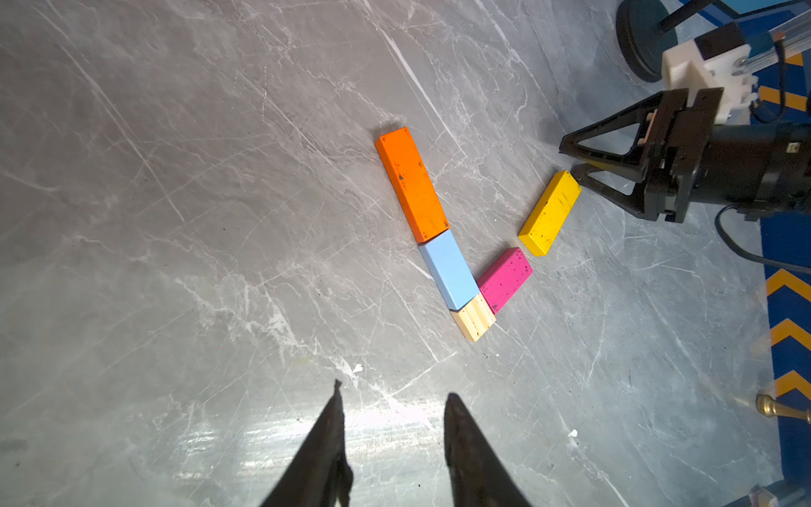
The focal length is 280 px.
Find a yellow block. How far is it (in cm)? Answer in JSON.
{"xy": [545, 222], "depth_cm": 28.7}
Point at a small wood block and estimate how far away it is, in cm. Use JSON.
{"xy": [474, 319], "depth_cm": 24.8}
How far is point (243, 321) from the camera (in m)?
0.197
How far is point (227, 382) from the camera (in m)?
0.191
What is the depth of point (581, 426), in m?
0.302
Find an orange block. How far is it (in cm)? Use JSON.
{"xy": [395, 145], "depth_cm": 23.4}
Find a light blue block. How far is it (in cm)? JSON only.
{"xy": [440, 252], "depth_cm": 24.0}
